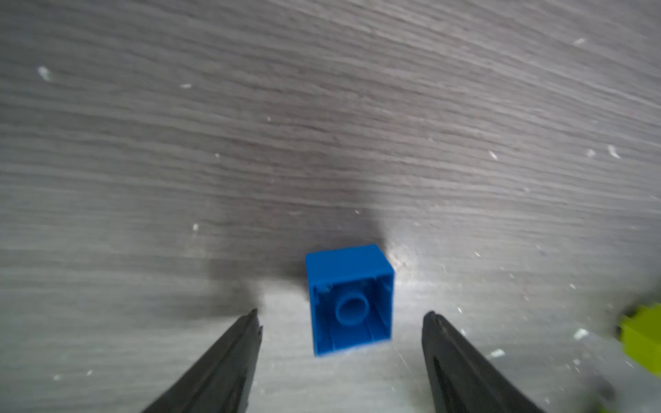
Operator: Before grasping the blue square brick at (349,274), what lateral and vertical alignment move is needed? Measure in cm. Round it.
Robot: right by 0; up by 3
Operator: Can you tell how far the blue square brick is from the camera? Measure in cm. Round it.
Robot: 8
